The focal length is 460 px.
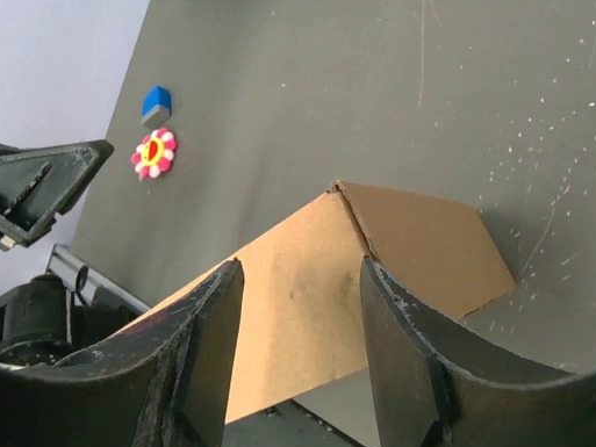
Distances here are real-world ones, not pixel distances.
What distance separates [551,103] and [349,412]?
0.882ft

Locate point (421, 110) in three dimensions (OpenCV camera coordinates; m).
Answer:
(0.101, -0.092, 0.365)

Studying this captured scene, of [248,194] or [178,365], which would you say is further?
[248,194]

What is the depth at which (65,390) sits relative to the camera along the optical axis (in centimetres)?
4.3

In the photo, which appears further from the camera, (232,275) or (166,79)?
(166,79)

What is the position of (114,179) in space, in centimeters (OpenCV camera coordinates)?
(-28.3, -6.9, 70.9)

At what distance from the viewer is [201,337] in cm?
9.1

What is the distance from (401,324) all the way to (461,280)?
0.475 feet

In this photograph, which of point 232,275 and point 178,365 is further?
point 232,275

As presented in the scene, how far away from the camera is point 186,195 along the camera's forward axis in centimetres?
56.6

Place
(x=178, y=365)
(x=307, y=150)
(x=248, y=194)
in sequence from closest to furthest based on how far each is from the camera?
(x=178, y=365)
(x=307, y=150)
(x=248, y=194)

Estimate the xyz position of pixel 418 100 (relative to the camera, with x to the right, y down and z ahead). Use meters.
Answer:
(0.100, -0.102, 0.369)

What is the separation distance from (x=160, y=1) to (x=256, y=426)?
665 mm

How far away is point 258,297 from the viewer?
7.07 inches

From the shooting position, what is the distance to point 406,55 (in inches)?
15.20

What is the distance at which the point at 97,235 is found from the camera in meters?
0.711

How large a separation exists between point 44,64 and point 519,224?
728 millimetres

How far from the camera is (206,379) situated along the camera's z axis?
0.095 meters

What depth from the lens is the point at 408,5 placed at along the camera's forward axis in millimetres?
396

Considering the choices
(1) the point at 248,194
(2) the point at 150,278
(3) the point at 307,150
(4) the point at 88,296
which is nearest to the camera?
(3) the point at 307,150

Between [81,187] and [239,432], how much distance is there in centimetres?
25.8

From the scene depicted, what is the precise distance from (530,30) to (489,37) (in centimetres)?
3.0

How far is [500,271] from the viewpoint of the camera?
0.286 m
